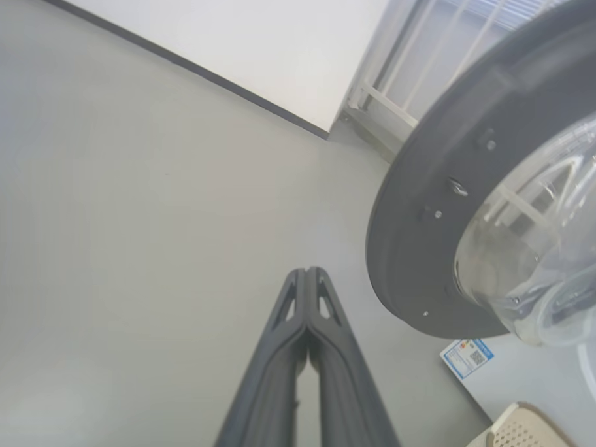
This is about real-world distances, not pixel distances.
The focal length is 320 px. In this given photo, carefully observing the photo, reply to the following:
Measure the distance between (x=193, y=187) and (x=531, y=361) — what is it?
0.865 m

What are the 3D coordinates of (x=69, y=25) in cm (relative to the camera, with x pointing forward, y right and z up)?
(143.5, -101.9, 88.4)

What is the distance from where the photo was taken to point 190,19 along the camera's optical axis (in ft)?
4.815

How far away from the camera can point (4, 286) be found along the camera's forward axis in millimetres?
496

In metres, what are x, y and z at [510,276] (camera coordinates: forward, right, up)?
(0.302, 0.210, -0.053)

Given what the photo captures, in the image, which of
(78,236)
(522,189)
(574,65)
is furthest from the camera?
(78,236)

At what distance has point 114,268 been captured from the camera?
1.959 ft

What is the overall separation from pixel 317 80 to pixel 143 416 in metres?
1.414

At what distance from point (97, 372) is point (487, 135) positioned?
55.7 cm

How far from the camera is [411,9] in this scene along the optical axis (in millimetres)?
1543

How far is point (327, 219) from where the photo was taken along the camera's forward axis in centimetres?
102.1

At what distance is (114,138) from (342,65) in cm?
98.7

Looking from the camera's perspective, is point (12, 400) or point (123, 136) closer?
point (12, 400)

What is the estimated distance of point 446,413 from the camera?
24.88 inches

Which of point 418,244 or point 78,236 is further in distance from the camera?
point 78,236

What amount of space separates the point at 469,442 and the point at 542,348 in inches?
9.21

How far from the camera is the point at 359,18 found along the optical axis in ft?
4.290

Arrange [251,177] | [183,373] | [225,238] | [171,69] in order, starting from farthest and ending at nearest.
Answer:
[171,69]
[251,177]
[225,238]
[183,373]

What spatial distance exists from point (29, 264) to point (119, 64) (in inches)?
43.14

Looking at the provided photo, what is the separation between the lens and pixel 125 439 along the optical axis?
412 millimetres

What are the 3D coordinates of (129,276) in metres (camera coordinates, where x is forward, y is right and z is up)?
(0.598, -0.305, -0.096)

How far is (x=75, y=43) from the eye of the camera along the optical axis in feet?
4.278
